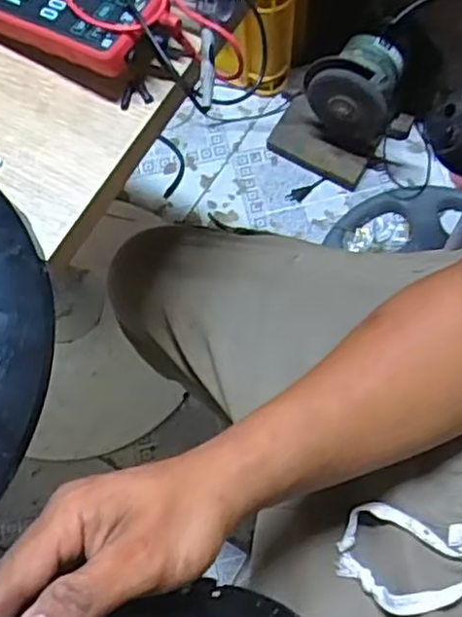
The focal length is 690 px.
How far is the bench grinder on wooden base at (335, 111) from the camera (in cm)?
123.1
